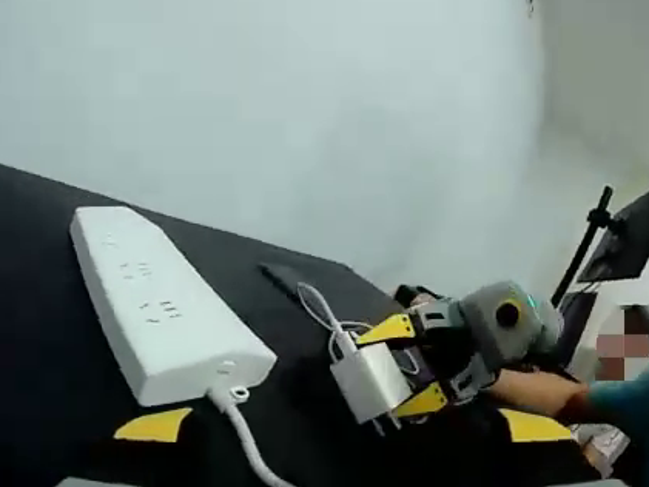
Check whether the distance from the camera to the spot at x=319, y=173 exceeds 40 in. Reply YES or NO. NO
Give the 3D distance separating the spot at x=543, y=279 and the spot at x=344, y=57. Use a full sentence. The actual distance between the spot at x=543, y=279 and the spot at x=344, y=57 is close to 86.9 in.
Is the spot at x=181, y=90 further back in the scene than the spot at x=480, y=33? Reply YES or NO. NO
How far is the spot at x=543, y=279 from me, looking through this camera? Use a full sentence. The z-distance from the camera to the spot at x=543, y=279 is 78.4 in.
depth of the spot at x=88, y=151
Tell me briefly. The spot at x=88, y=151 is at a depth of 13.5 in.
Say the depth of the spot at x=527, y=335. Use a full sentence. The range from the camera to the spot at x=527, y=335 is 9.1 in.
What's the z-distance of the spot at x=344, y=57 from the camera? Use a full sentence. Measured from the camera, the spot at x=344, y=57 is 22.7 in away.
